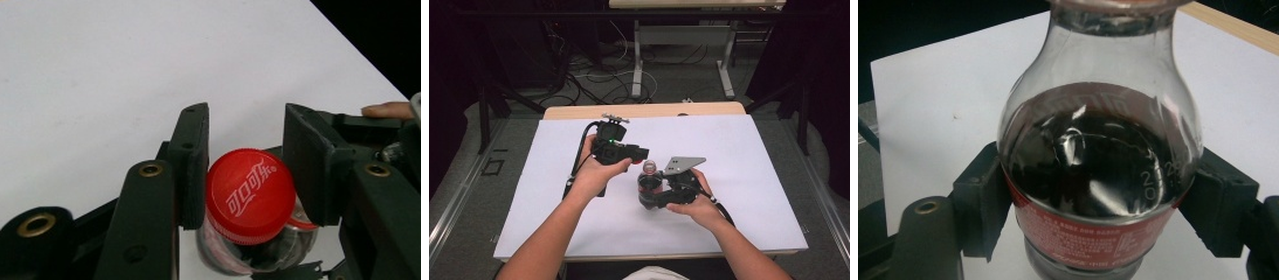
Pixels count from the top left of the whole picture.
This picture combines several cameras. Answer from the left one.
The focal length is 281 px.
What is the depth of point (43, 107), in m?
0.288
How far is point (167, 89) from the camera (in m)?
0.341
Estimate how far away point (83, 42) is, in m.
0.333
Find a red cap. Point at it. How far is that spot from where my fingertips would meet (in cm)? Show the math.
Where the fingertips would meet: pixel (251, 143), depth ≈ 11.4 cm
Red cap: pixel (249, 194), depth ≈ 9.1 cm
Ahead = object depth − fingertip depth = 9.1 − 11.4 = -2.3 cm
Right of the fingertips ≈ -0.2 cm
Down from the fingertips ≈ 1.5 cm
Total distance = √(ahead² + right² + down²) = √((-2.3)² + (-0.2)² + 1.5²) = 2.8 cm
